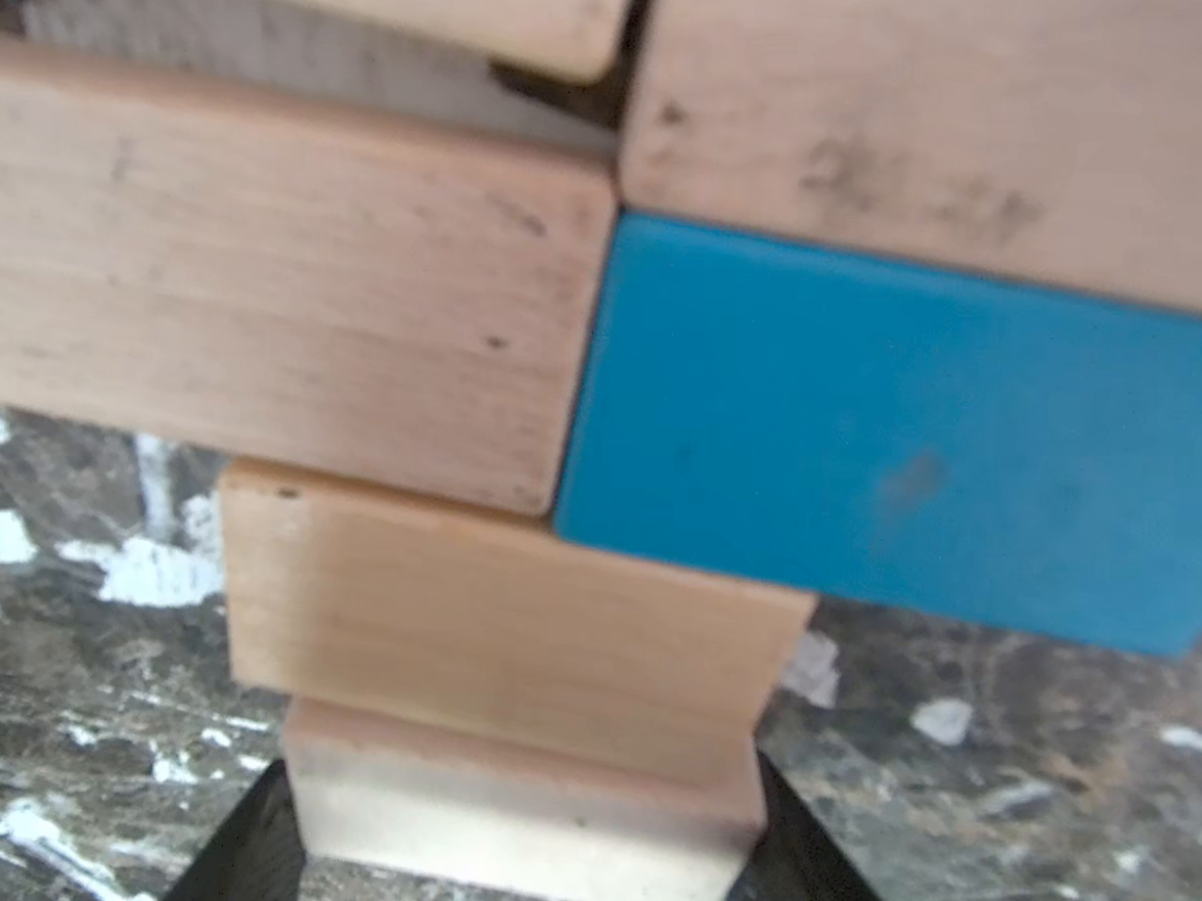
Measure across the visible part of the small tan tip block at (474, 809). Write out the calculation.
Actual size ≈ 5.8 cm
Edge pixels: (294, 792), (757, 837)
Size in the image = sqrt((757 - 294)^2 + (837 - 792)^2) = 465 px
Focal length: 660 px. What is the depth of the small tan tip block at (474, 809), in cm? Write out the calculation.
Distance = focal length * actual size / size in the image = 660 * 5.8 / 465 = 8.2 cm
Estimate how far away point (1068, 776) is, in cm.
9.3
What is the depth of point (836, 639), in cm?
8.6
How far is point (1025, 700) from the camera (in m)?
0.09
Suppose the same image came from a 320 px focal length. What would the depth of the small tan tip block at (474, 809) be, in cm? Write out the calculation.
Distance = focal length * actual size / size in the image = 320 * 5.8 / 465 = 4.0 cm
